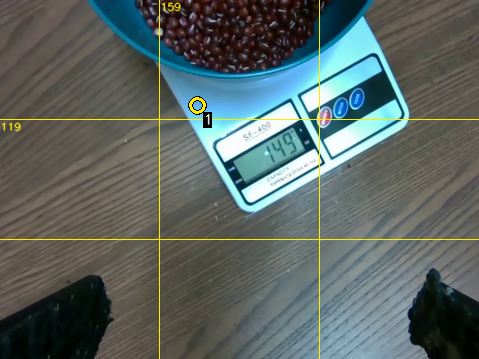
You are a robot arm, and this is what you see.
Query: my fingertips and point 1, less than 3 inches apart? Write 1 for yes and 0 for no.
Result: 0
